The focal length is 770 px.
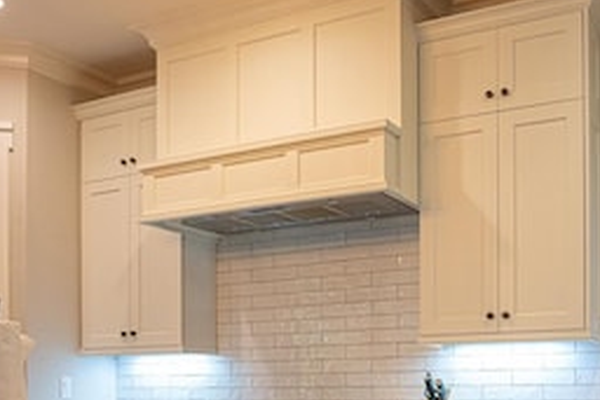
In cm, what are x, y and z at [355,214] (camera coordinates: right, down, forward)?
(29, 8, 397)

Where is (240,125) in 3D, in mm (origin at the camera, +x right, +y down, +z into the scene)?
(-287, -359, 3980)

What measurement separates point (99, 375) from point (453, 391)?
7.68 feet

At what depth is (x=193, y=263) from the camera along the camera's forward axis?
4.46 m

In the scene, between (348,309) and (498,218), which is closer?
(498,218)

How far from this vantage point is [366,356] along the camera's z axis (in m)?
3.99

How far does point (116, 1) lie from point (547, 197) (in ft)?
7.84

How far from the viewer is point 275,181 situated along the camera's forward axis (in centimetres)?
375

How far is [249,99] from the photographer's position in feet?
13.0

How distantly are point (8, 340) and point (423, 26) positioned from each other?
8.75ft

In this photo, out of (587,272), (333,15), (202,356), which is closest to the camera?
(587,272)

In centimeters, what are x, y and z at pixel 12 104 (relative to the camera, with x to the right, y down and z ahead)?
(-164, -53, 473)

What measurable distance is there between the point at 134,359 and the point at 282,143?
1.97 metres

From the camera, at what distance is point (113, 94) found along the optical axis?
5200 mm

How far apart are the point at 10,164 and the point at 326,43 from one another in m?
2.05

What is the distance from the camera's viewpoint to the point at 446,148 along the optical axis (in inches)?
143

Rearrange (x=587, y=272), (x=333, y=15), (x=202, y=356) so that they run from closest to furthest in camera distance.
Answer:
(x=587, y=272) → (x=333, y=15) → (x=202, y=356)

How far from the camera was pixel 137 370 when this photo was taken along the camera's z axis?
191 inches

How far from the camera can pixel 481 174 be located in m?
3.52

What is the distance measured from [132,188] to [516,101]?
2.36 metres

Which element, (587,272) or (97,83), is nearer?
(587,272)

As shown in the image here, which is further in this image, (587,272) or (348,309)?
(348,309)

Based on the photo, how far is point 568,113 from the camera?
336cm
